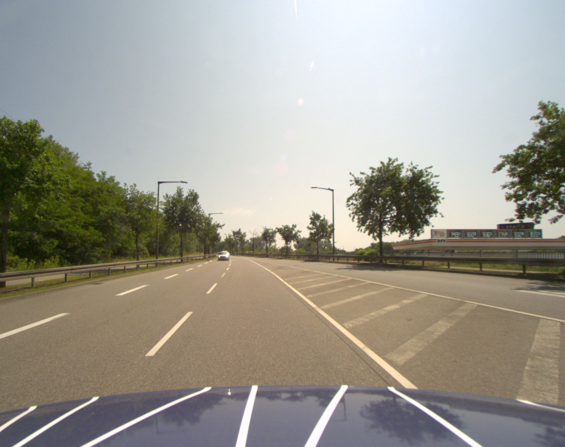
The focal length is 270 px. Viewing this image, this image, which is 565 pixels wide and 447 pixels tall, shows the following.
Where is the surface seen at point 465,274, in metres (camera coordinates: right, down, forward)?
(9.75, 2.83, 15.21)

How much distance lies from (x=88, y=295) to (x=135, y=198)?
12245 millimetres

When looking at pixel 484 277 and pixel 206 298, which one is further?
pixel 484 277

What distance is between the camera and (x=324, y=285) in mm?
12090

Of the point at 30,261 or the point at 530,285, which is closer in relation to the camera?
the point at 530,285

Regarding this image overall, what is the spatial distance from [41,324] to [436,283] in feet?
46.9

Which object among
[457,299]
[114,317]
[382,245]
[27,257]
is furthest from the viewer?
[382,245]

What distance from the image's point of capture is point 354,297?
904 centimetres

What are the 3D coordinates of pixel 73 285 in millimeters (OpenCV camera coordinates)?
(-10182, 2957, 11613)

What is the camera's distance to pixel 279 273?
17.8 meters

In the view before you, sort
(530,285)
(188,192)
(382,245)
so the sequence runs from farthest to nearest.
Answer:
(188,192) → (382,245) → (530,285)

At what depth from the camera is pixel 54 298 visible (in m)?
9.19

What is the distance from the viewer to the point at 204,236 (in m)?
43.4

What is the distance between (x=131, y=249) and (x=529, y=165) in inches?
1499

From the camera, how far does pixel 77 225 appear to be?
20.7 m

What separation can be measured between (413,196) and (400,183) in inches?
58.6

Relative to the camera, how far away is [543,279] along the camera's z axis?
12.0 metres

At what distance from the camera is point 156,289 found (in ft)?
37.3

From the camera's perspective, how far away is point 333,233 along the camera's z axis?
31.7 m

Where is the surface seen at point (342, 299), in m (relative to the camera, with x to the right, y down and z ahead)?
(1.92, 2.50, 8.71)

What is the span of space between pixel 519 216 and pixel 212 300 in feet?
49.2

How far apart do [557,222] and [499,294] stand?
5.88 m

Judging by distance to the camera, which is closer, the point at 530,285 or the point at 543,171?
the point at 530,285
